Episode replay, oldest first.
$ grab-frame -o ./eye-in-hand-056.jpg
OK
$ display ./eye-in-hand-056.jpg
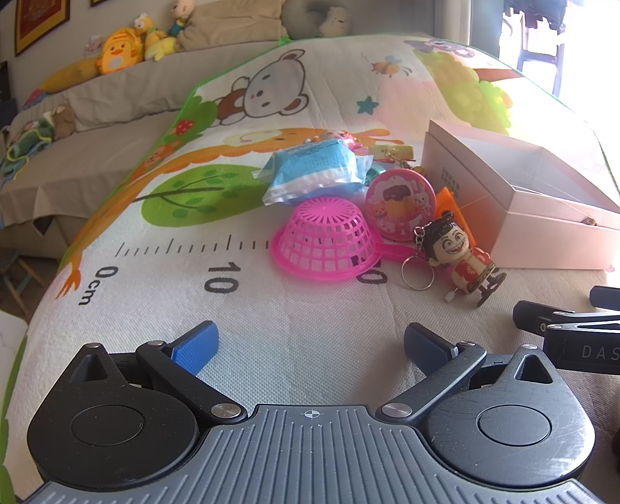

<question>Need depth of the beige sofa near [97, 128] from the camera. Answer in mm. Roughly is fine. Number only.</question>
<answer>1049</answer>
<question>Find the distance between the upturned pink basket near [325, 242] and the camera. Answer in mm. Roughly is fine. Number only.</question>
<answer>185</answer>
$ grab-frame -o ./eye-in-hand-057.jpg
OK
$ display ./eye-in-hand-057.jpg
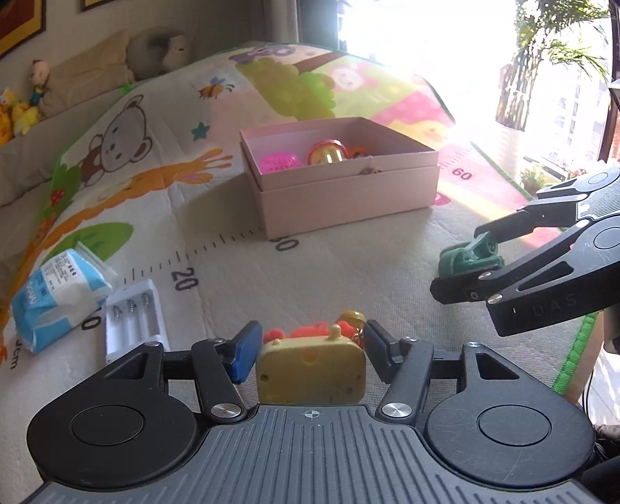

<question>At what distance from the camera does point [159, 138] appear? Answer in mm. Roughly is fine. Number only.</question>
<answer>567</answer>
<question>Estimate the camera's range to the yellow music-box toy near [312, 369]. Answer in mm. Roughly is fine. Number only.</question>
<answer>116</answer>
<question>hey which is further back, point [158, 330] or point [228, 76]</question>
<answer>point [228, 76]</answer>
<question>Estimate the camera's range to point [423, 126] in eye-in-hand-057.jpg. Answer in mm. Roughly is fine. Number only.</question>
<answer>489</answer>
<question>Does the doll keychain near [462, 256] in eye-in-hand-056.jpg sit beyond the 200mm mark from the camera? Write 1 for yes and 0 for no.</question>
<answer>0</answer>
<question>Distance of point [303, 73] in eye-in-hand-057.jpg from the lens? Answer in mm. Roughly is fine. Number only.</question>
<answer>555</answer>
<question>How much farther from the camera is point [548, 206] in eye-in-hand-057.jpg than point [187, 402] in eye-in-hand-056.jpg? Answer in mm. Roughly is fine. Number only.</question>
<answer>86</answer>
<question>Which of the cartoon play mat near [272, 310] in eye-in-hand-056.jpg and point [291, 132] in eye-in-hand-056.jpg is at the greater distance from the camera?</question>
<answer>point [291, 132] in eye-in-hand-056.jpg</answer>
